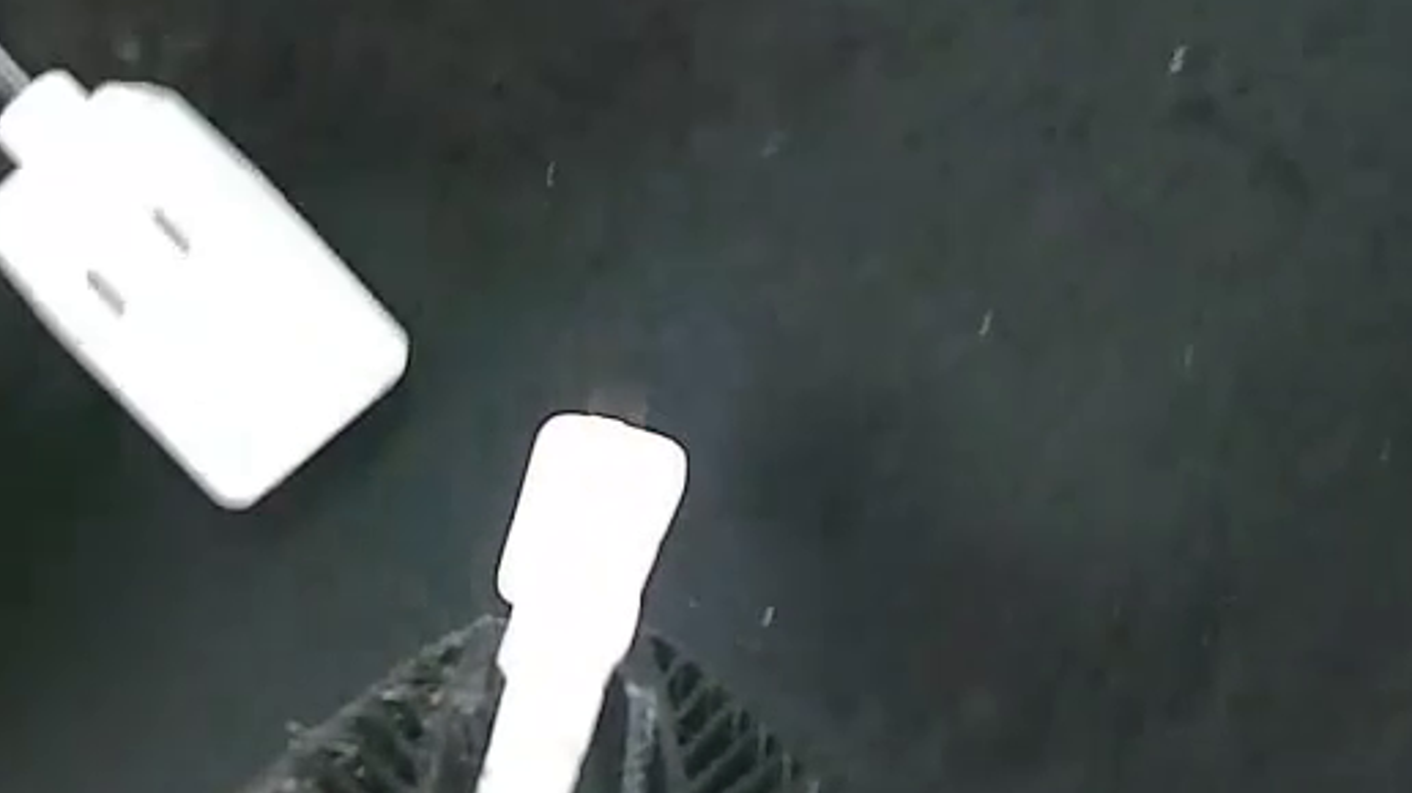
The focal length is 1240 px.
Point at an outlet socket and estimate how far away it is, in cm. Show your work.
Location: (195, 324)
Endpoints: (14, 100), (329, 438)
Size in the image = √((329 − 14)² + (438 − 100)²) = 462 px
Physical size ≈ 5.7 cm
Depth = focal length × physical size / size in the image = 1240 × 5.7 / 462 = 15.3 cm
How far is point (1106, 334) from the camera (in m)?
0.177
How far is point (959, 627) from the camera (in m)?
0.188
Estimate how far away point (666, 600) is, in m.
0.186
